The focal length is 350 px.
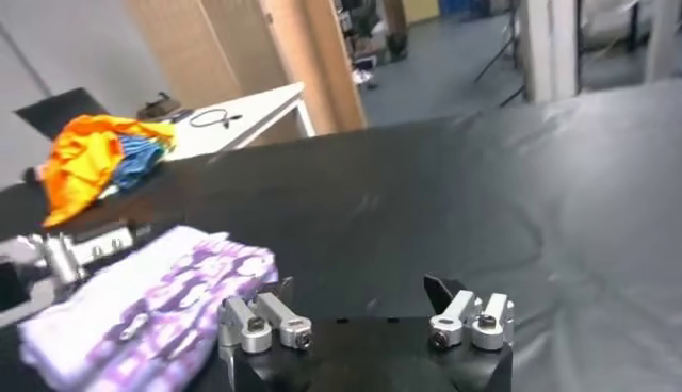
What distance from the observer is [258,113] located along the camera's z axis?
3.697 feet

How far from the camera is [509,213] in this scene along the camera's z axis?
33.4 cm

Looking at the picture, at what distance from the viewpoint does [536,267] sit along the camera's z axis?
272mm

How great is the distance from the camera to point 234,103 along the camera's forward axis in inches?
54.65

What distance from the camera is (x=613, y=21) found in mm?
3002

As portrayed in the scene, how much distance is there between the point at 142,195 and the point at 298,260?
21.96 inches

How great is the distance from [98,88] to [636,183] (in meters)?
4.159

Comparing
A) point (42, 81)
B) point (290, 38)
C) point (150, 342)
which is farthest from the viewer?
point (42, 81)

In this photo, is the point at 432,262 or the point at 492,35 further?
the point at 492,35

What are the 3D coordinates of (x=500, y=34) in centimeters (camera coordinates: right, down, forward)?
(192.4, -204.6, 426.0)

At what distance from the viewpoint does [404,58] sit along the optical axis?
4.906m

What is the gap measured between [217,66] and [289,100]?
1366mm

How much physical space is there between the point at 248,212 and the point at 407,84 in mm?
3546

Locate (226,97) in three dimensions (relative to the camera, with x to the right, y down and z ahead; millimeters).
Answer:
(-817, -729, 2447)

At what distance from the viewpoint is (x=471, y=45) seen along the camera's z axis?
427.6 centimetres

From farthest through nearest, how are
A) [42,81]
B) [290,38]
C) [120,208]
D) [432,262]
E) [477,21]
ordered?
[477,21], [42,81], [290,38], [120,208], [432,262]

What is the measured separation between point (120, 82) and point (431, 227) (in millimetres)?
4155

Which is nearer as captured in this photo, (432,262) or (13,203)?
(432,262)

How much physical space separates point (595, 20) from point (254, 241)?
13.039ft

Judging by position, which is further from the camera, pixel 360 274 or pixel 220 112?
pixel 220 112

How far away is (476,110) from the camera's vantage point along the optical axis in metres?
2.590

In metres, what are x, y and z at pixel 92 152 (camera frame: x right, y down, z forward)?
(-0.614, -0.120, 0.850)

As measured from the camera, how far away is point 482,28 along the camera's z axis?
485.7 cm
